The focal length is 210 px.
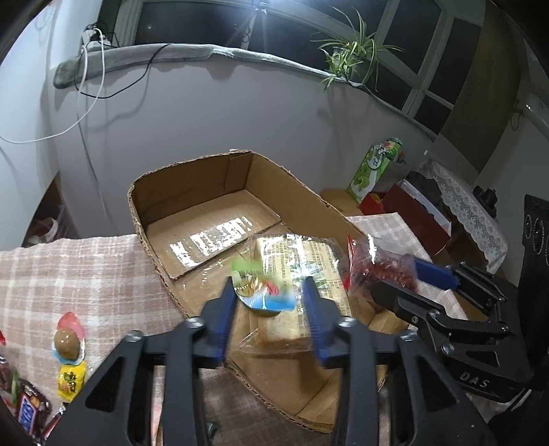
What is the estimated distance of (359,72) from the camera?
18.13 inches

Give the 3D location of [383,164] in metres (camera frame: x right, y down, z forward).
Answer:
(0.430, -0.242, 0.700)

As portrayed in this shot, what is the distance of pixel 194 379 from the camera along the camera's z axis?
0.158 feet

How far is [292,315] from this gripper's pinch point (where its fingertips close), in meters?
0.04

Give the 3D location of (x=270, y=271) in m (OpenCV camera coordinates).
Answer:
(-0.001, 0.036, 0.172)

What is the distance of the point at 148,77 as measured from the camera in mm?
335

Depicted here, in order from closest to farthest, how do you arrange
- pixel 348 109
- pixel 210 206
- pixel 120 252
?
pixel 120 252 → pixel 210 206 → pixel 348 109

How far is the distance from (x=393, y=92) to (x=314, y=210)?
1904mm

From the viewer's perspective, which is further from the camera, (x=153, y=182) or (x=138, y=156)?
(x=138, y=156)

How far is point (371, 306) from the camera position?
20.8cm

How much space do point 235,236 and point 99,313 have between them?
0.16 metres

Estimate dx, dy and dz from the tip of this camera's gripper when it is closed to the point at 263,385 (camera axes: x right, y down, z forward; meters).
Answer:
(-0.006, 0.088, 0.002)

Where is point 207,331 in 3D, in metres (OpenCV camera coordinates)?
(-0.024, 0.039, 0.071)

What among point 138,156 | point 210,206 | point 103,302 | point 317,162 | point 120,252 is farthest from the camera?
point 317,162

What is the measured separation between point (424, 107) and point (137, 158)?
226.1 cm

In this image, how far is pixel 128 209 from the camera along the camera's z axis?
1.884 feet

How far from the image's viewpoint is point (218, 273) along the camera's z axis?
0.19m

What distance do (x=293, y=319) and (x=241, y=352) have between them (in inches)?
2.08

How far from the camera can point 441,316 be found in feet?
0.26

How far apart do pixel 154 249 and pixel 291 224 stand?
0.16 metres

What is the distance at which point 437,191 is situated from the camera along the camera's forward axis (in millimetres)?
822

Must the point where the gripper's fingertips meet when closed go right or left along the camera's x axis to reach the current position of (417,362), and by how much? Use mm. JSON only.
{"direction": "right", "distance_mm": 51}

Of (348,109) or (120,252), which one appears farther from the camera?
(348,109)

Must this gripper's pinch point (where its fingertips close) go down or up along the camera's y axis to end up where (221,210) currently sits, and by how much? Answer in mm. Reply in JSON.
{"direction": "up", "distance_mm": 57}

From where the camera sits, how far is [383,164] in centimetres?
70.0
